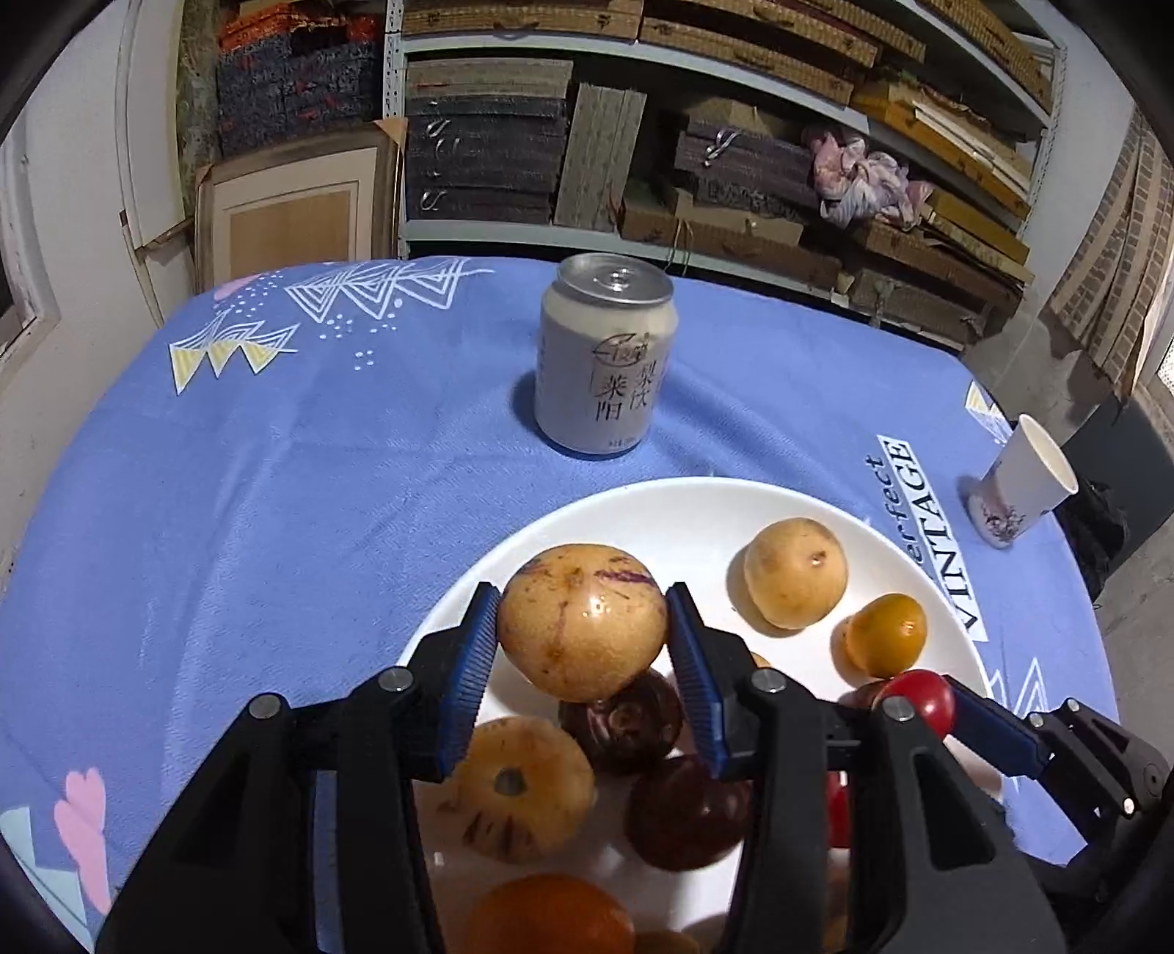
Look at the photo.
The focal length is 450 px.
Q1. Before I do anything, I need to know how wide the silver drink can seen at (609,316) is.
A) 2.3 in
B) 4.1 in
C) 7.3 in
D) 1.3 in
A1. A)

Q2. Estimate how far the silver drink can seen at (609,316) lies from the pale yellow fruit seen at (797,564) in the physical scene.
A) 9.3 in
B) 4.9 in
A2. B)

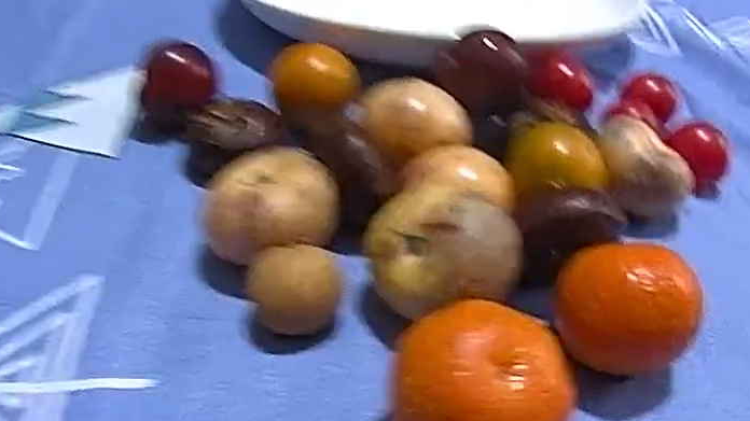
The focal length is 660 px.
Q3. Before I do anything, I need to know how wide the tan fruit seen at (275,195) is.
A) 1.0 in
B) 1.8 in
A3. B)

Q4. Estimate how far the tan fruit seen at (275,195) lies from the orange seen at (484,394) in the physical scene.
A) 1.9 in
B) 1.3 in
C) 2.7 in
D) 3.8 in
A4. D)

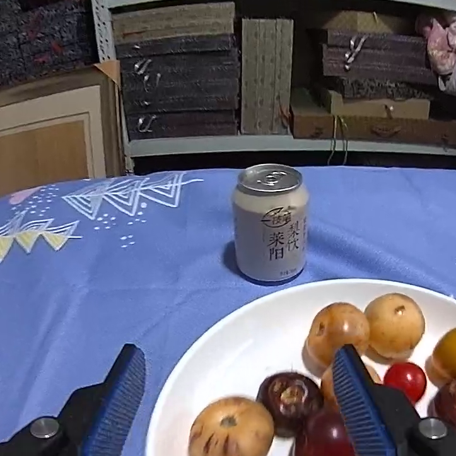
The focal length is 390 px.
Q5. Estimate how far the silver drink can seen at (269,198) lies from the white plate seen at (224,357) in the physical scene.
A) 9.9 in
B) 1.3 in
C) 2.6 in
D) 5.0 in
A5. D)

